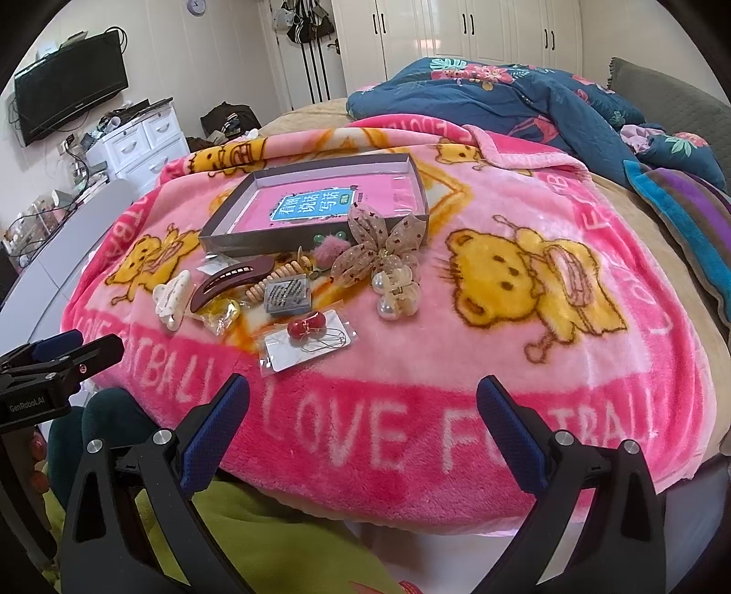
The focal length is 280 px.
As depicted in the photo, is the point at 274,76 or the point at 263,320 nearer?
the point at 263,320

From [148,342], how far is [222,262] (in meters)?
0.138

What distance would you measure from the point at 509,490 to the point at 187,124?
2.561m

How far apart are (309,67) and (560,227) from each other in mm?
3447

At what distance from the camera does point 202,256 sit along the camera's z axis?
37.1cm

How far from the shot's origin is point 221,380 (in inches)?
8.86

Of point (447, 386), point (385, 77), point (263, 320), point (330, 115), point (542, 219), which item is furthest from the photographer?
point (385, 77)

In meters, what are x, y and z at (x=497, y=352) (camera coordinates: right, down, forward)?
(0.111, 0.043, 0.211)

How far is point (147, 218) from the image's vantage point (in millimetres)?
454

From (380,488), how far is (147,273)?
0.430m

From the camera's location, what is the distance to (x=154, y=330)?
0.267 meters

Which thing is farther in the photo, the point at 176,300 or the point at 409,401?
the point at 176,300

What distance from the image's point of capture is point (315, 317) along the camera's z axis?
9.32 inches

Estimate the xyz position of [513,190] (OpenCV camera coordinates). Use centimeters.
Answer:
(24.2, -17.7, 38.1)

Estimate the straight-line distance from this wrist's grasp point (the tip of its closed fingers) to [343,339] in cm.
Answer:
11.1

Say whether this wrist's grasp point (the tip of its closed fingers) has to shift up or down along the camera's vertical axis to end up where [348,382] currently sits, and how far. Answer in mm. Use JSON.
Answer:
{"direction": "down", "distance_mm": 28}

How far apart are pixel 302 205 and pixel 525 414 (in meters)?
0.412

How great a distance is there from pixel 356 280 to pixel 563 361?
0.210 m

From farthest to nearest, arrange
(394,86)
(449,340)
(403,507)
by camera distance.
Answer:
(394,86), (449,340), (403,507)

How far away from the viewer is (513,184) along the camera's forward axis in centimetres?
38.8

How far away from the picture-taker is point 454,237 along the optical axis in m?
0.327

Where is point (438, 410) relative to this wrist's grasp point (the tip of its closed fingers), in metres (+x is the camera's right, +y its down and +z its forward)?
(0.055, 0.044, 0.062)

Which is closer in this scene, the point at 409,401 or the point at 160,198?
the point at 409,401

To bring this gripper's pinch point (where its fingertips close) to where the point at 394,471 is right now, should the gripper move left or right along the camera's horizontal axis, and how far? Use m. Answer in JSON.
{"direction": "right", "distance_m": 0.021}

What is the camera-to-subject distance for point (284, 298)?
25.9cm

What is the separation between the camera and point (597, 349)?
0.193 meters

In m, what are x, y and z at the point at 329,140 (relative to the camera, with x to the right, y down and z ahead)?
(-0.075, -0.348, 0.538)
